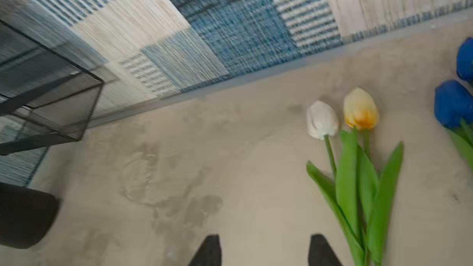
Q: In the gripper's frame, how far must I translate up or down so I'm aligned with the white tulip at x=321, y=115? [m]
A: 0.063 m down.
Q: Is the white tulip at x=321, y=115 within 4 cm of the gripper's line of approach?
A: No.
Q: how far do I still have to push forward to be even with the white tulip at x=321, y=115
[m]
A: 0.208 m.
